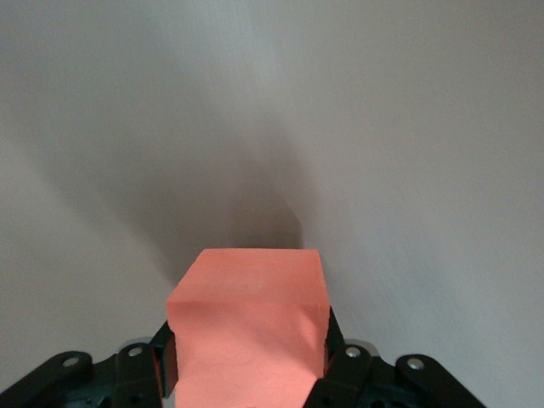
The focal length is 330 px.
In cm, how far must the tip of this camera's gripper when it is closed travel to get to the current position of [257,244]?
5.2

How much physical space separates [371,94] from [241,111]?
0.232 feet

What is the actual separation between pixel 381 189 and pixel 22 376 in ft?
0.88

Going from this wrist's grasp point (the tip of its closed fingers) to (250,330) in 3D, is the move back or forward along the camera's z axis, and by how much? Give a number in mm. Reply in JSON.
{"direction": "back", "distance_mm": 41}

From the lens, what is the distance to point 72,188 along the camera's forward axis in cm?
19.2

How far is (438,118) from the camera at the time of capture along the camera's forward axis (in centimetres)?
17.8

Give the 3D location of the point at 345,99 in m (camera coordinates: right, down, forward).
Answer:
(0.038, -0.058, 0.177)

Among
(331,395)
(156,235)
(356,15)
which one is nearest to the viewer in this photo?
(331,395)

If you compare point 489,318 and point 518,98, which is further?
point 489,318

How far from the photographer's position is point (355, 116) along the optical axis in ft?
0.59

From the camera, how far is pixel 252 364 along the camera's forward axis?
4.96 inches

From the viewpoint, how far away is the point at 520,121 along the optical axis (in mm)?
178

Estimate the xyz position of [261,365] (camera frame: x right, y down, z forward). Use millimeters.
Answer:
(-5, 61, 126)

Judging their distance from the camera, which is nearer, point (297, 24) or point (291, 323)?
point (291, 323)

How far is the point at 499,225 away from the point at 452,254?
1.22 inches

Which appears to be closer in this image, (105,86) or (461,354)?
(105,86)

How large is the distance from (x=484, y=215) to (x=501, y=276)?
0.04 meters

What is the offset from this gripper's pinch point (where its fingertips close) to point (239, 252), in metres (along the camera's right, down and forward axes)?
(-0.008, -0.039, 0.006)

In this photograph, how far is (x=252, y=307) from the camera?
0.12 meters

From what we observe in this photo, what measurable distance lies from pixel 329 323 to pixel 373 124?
4.25 inches

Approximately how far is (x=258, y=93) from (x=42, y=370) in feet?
0.49

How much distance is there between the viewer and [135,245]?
0.20 m

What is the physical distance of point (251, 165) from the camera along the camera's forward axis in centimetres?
18.6

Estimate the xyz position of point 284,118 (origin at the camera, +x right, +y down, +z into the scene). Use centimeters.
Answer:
(0.5, -4.9, 18.0)

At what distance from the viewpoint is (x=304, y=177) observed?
0.616 feet

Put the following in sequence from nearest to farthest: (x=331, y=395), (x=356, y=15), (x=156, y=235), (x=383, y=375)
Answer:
(x=331, y=395) → (x=383, y=375) → (x=356, y=15) → (x=156, y=235)

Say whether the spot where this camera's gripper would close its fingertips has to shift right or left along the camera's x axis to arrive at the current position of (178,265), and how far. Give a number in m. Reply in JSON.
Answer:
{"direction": "left", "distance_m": 0.048}
